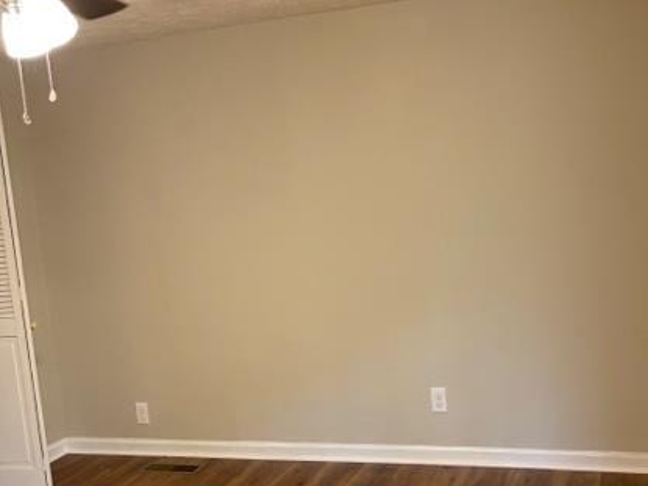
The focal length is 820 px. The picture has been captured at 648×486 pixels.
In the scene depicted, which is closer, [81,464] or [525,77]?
[525,77]

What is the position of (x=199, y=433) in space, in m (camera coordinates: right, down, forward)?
(-0.70, 1.07, 4.60)

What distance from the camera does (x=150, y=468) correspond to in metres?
4.47

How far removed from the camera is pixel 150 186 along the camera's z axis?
452cm

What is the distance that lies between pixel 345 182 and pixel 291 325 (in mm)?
816

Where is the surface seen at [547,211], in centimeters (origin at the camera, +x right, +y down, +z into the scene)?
(105, -15, 378)

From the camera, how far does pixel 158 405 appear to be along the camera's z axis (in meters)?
4.66

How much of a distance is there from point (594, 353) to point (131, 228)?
254cm

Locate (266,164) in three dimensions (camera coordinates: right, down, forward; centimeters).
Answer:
(-30, -40, 427)

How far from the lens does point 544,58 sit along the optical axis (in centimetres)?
374

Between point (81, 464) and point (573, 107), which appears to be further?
point (81, 464)

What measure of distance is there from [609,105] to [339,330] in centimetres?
171

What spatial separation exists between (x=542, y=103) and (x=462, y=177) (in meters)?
0.50

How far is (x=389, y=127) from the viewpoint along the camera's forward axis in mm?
4021

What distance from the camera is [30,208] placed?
15.6 feet

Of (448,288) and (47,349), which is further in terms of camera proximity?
(47,349)

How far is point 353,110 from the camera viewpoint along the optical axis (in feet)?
13.4

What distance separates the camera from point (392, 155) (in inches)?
158

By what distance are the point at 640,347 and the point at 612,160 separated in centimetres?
88

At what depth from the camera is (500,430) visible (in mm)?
3980

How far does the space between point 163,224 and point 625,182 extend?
2.41 metres
